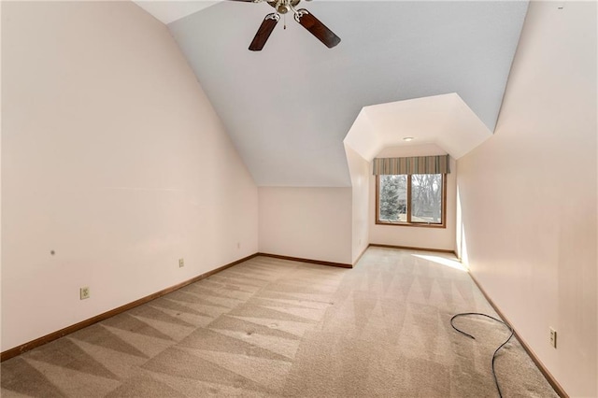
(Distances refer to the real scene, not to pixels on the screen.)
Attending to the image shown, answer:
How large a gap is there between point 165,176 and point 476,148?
13.9ft

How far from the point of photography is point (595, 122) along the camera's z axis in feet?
3.98

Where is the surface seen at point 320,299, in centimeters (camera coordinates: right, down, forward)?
(25, 122, 288)

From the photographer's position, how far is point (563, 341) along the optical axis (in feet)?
4.76

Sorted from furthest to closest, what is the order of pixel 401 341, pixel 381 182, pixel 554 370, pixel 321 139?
pixel 381 182, pixel 321 139, pixel 401 341, pixel 554 370

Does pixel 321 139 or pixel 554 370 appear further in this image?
pixel 321 139

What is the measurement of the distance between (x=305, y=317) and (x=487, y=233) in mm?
2432

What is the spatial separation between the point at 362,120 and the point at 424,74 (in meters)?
1.08

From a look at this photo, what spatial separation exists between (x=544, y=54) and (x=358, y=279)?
301cm

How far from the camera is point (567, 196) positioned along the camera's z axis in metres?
1.43

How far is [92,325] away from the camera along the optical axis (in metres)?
2.25

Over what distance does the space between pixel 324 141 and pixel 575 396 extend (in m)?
3.11

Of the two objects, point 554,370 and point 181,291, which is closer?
point 554,370

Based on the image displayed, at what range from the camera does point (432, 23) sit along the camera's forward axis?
77.5 inches

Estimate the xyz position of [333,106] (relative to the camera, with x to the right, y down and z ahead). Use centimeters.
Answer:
(43, -115, 296)

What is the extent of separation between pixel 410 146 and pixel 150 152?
503 centimetres

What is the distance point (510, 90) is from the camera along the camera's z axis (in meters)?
2.16

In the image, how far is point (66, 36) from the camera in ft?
6.75

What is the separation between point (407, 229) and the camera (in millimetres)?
5461

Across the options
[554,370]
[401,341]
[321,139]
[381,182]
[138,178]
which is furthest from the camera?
[381,182]

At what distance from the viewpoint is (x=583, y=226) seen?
4.26ft

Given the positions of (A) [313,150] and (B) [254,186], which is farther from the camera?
(B) [254,186]

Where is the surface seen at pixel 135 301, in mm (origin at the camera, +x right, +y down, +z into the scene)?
(-1815, 1139, 2641)
